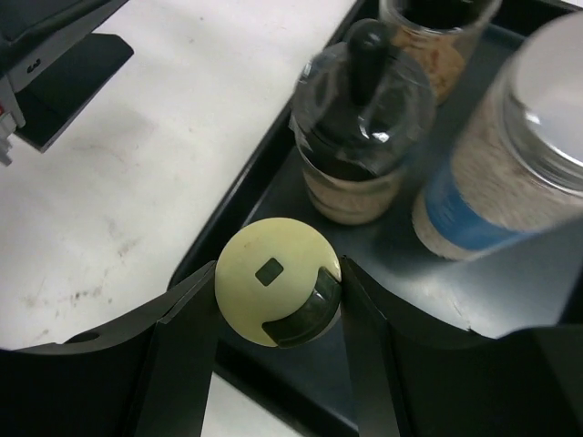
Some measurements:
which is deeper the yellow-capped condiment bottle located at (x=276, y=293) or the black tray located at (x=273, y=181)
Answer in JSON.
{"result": "black tray"}

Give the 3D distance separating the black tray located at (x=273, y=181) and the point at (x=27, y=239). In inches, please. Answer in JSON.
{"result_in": 7.9}

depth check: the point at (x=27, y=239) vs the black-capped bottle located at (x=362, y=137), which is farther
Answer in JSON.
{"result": "point at (x=27, y=239)"}

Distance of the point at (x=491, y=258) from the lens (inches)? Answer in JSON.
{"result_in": 9.3}

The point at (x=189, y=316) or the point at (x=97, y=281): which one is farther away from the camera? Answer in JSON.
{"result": "point at (x=97, y=281)"}

